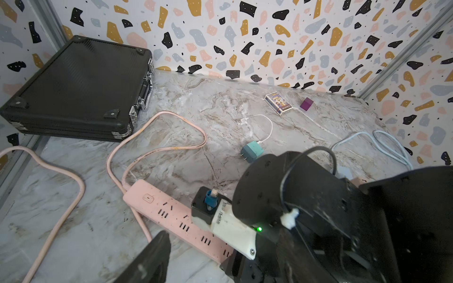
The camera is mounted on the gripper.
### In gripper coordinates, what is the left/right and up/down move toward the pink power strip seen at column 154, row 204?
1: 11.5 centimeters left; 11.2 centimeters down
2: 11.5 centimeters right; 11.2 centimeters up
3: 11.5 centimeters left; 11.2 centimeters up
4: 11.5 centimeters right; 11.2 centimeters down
1: 11.5 centimeters left; 11.2 centimeters down

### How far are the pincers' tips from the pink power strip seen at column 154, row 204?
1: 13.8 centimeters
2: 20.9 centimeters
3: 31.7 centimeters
2: 20.9 centimeters

